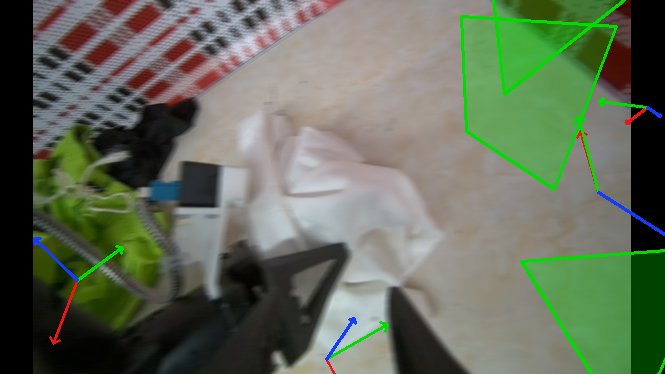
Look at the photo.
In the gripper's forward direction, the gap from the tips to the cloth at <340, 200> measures 8 centimeters.
